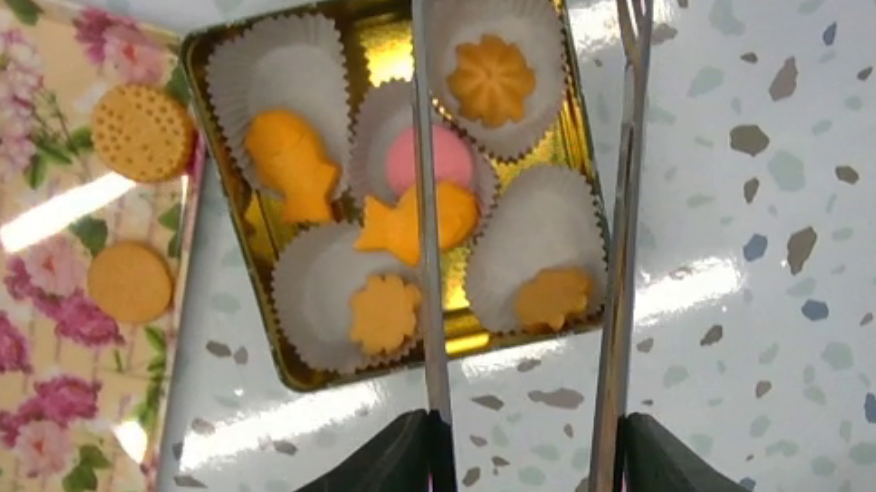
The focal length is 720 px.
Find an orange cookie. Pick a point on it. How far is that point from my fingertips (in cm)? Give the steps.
Where the fingertips would meet: at (527, 431), depth ≈ 14.9 cm
Orange cookie: at (143, 131), depth ≈ 34.8 cm
Forward = object depth − fingertip depth = 34.8 − 14.9 = 19.9 cm
Right of the fingertips ≈ -19.1 cm
Down from the fingertips ≈ -12.4 cm
Distance = √(forward² + right² + down²) = √(19.9² + (-19.1)² + (-12.4)²) = 30.2 cm
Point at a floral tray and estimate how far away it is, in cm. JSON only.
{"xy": [55, 389], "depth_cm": 39.0}
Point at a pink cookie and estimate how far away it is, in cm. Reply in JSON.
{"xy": [453, 154], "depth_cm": 35.3}
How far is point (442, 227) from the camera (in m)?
0.345
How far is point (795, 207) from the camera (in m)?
0.385
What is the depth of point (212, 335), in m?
0.390
